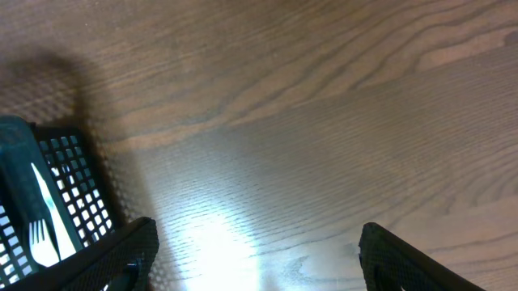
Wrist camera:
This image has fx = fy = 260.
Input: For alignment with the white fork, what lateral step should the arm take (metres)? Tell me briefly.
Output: Should be 0.246 m to the left.
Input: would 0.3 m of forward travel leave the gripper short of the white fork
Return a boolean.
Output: False
